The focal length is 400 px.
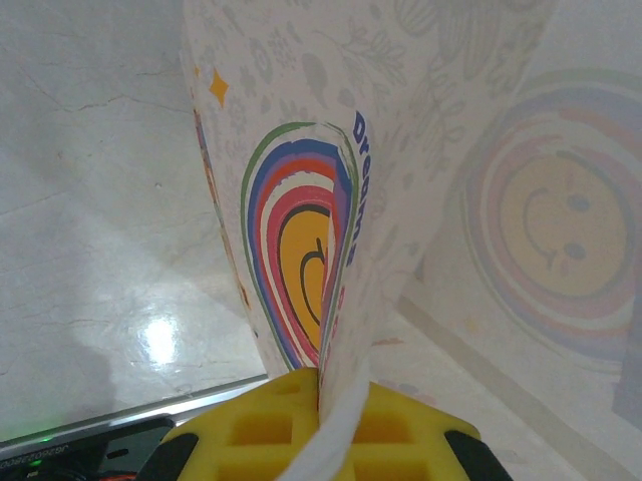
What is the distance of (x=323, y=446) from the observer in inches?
2.36

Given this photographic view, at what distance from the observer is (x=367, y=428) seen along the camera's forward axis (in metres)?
0.07

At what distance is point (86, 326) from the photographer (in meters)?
0.28

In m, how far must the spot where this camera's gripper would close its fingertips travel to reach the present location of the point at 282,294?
0.06

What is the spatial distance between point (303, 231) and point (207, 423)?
0.08 meters

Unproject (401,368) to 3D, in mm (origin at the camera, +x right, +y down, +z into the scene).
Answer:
(88, 129, 401)

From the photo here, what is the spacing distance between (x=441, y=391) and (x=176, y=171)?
1.129ft

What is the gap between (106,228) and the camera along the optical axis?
270 millimetres

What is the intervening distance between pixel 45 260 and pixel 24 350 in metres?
0.07

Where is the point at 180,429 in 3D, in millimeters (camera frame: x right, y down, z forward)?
(-23, 31, 66)

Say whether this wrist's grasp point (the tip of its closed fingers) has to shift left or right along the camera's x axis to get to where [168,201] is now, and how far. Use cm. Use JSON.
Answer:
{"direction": "left", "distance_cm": 10.5}

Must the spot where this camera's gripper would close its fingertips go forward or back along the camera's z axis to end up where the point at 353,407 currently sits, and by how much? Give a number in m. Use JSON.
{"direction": "back", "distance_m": 0.021}

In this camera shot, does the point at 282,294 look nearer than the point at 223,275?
Yes

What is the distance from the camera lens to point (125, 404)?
31.1cm

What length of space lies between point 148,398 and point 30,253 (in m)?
0.14

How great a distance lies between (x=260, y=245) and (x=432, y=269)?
0.26 meters

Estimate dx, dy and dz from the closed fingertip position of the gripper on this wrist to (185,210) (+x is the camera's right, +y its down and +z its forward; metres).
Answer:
(-0.095, -0.058, 0.191)

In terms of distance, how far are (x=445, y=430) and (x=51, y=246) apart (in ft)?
0.92

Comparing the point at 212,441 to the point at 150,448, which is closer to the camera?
the point at 212,441

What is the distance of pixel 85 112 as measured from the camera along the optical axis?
0.25m

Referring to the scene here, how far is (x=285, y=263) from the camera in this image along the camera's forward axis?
14.8cm

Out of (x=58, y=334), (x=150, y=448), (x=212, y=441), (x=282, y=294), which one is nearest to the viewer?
(x=212, y=441)

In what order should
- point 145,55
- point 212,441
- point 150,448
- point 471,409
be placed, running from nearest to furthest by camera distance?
1. point 212,441
2. point 145,55
3. point 150,448
4. point 471,409

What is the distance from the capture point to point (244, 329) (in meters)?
0.33

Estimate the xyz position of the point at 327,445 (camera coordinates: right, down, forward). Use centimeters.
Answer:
(0.2, 3.1, 6.0)

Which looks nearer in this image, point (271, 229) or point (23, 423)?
point (271, 229)

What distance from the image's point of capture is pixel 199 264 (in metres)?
0.30
